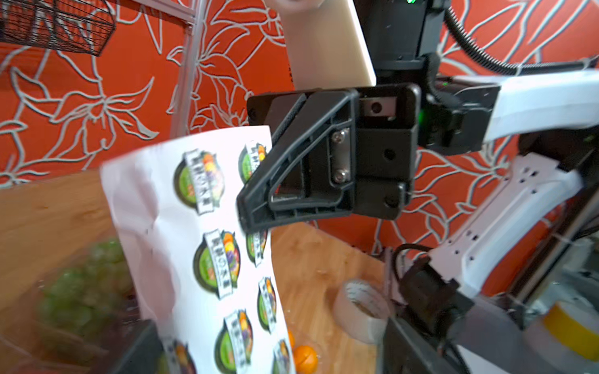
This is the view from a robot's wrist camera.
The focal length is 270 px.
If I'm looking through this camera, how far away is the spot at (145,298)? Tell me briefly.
8.9 cm from the camera.

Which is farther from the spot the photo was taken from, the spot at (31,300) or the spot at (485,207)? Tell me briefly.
The farther one is the spot at (485,207).

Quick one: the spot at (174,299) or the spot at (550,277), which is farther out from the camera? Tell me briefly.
The spot at (550,277) is further.

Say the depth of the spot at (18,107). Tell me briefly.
About 45.6 cm.

